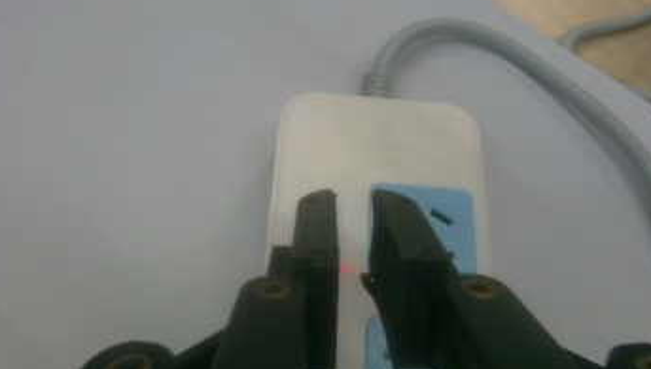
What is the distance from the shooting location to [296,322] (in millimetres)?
62

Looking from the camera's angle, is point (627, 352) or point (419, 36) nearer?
point (627, 352)

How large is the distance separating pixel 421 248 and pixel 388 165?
0.066m

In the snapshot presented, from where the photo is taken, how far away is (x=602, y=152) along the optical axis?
0.183 meters

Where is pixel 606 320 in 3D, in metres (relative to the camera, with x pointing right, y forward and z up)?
(0.107, 0.157, -0.052)

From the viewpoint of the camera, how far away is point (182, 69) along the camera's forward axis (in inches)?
7.12

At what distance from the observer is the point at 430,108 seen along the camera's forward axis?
0.149 metres

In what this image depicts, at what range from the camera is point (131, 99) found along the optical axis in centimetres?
17.4

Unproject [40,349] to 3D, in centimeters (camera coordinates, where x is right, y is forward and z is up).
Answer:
(-9.8, 13.7, -5.7)

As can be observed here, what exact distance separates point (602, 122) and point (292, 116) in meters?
0.138

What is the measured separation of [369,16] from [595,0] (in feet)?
0.478

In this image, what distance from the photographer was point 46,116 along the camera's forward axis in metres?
0.168

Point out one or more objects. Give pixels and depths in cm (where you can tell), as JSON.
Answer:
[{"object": "small red light", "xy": [347, 271]}, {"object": "power strip", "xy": [400, 142], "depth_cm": 14.3}]

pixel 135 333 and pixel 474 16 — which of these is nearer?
pixel 135 333

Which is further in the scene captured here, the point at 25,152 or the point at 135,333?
the point at 25,152

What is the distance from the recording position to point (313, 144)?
0.141 metres

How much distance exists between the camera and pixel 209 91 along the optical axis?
0.178 meters

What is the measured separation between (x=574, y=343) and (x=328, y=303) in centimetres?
12.6
